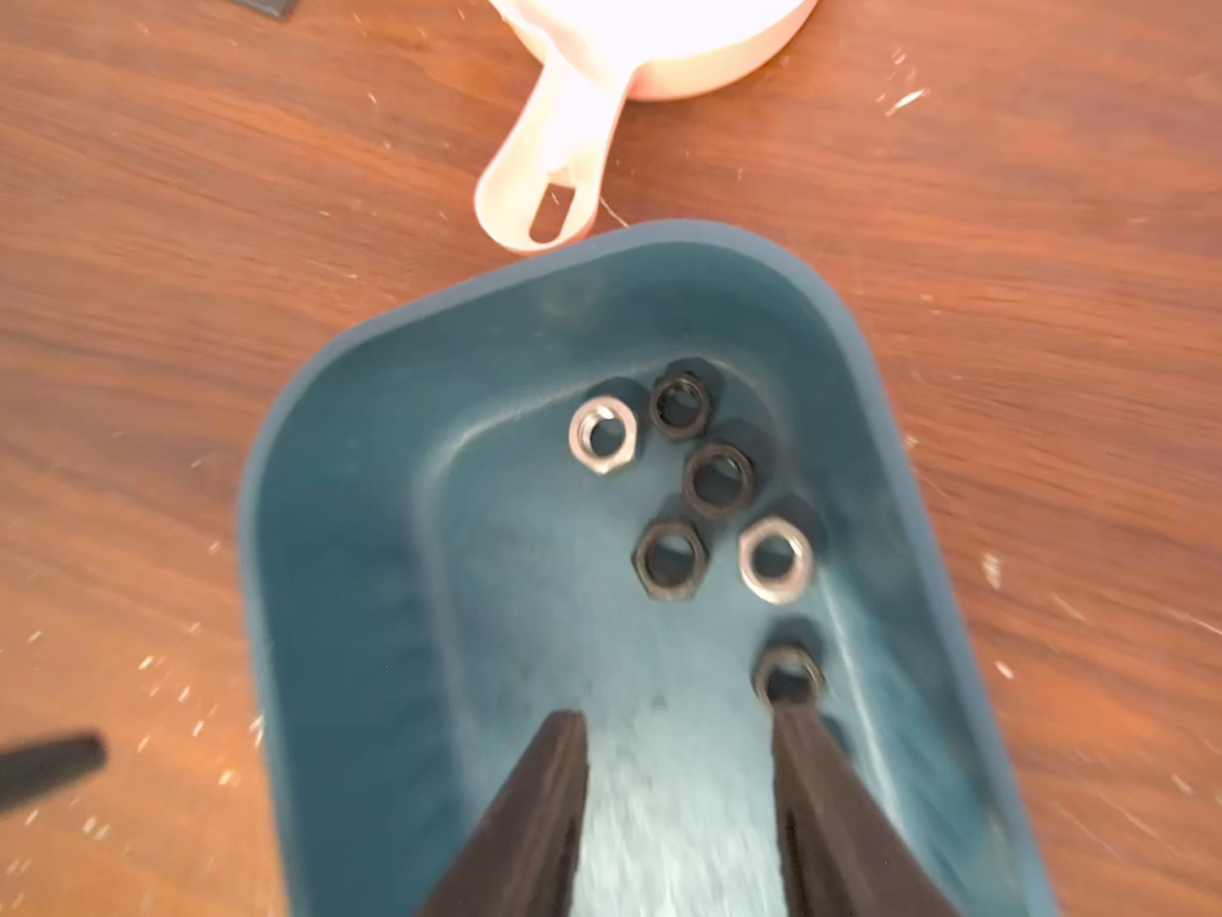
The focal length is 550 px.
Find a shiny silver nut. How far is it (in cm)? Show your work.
Location: (601, 411)
Opposite edges: (602, 396), (602, 474)
Size in pixels = 474 − 396 = 78 px
Actual size ≈ 2.6 cm
Distance = focal length × actual size / size in pixels = 550 × 2.6 / 78 = 18.3 cm
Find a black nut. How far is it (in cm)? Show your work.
Location: (709, 455)
Opposite edges: (682, 481), (755, 481)
Size in pixels = 755 − 682 = 73 px
Actual size ≈ 2.5 cm
Distance = focal length × actual size / size in pixels = 550 × 2.5 / 73 = 18.8 cm
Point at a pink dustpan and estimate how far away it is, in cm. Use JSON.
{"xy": [655, 21], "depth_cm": 22.7}
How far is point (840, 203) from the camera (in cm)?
21.1
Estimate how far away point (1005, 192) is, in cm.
20.5
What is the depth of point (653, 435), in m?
0.202
